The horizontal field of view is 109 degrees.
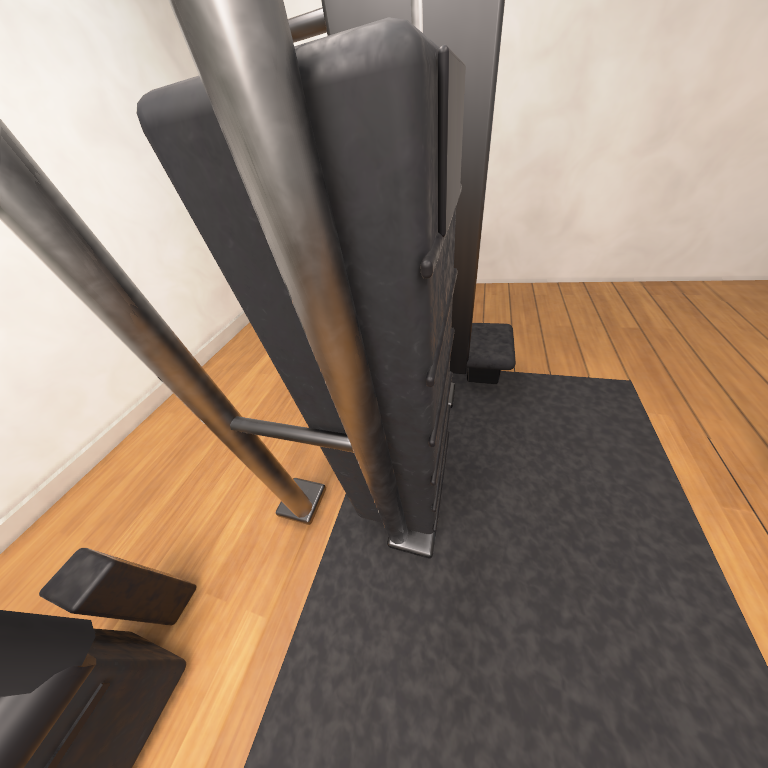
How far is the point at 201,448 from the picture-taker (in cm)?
211.3

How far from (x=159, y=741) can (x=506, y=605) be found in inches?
59.38

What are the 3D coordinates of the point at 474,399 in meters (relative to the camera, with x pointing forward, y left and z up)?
(2.061, -0.688, -0.118)

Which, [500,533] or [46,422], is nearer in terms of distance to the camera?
[500,533]

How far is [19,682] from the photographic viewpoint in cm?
20.8

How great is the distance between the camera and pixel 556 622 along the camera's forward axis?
1149 mm

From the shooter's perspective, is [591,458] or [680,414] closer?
[591,458]

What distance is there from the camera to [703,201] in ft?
7.727

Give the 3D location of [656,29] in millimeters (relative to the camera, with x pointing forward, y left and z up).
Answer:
(1845, -1856, 2414)

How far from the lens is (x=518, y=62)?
82.59 inches

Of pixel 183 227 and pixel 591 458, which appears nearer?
pixel 591 458

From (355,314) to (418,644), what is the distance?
1418mm

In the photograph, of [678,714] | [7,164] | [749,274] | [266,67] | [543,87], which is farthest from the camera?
[749,274]

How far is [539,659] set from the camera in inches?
42.58

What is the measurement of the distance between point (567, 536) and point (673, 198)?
10.114 feet

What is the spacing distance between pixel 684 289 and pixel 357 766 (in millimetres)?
4204

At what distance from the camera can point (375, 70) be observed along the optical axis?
0.295 metres

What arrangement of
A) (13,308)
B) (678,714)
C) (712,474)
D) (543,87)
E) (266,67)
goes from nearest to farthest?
(266,67) → (678,714) → (712,474) → (13,308) → (543,87)

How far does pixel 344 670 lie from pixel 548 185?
379.2 cm

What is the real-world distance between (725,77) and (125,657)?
185.15 inches

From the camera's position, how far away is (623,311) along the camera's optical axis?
2.576 meters

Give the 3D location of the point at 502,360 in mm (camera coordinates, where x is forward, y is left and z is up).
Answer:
(1773, -775, 154)

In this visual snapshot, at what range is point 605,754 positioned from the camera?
2.986 ft
